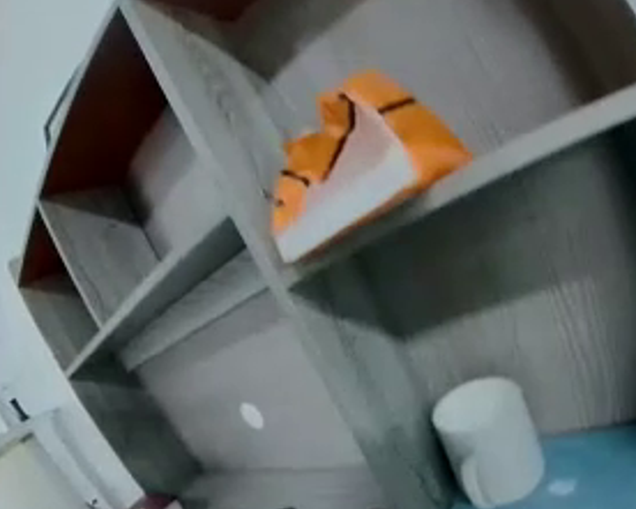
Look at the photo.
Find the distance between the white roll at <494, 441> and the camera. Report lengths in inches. Looks like 8.8 in.
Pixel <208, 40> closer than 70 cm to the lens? Yes.
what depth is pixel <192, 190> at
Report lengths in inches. The camera is 17.8 in from pixel <192, 190>.
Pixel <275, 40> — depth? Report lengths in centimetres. 34.5 cm or so.
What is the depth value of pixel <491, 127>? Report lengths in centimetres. 26.9 cm from the camera.
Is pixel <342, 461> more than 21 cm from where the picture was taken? Yes.
